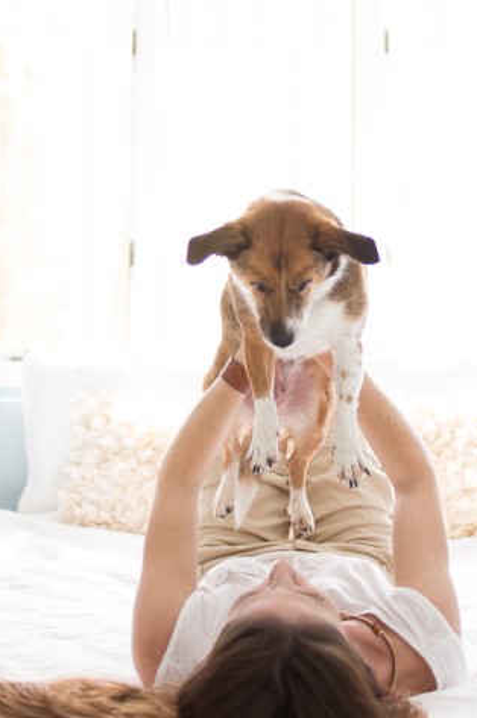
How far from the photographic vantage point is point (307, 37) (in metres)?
3.28

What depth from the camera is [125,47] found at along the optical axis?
332 cm

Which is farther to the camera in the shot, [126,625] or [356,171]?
[356,171]

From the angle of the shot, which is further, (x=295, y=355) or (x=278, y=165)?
(x=278, y=165)

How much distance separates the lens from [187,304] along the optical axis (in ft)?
10.7

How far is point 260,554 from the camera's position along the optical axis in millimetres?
1745

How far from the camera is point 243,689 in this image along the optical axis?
1.04 m

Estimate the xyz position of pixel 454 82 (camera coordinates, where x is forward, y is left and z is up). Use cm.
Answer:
(324, -70, 90)

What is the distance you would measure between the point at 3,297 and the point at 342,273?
2.29 m

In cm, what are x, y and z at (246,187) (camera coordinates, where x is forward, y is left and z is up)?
(328, -3, 56)

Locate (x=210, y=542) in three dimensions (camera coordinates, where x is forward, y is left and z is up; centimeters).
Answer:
(191, 5, -34)

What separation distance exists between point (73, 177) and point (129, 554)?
4.91 ft

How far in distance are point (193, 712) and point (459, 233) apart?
7.99 feet

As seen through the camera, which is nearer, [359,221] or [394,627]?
[394,627]

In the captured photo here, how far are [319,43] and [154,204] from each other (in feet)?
2.49

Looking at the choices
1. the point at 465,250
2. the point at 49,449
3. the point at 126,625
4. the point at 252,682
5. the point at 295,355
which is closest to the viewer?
the point at 252,682

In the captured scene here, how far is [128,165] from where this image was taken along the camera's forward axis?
3.30m

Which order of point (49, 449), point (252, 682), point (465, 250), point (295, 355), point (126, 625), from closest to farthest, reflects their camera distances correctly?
1. point (252, 682)
2. point (295, 355)
3. point (126, 625)
4. point (49, 449)
5. point (465, 250)

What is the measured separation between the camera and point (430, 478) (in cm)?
145

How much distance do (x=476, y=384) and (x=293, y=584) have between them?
1590 millimetres

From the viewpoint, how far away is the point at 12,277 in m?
3.35

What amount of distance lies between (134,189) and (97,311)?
1.36ft

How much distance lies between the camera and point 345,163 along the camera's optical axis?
326cm
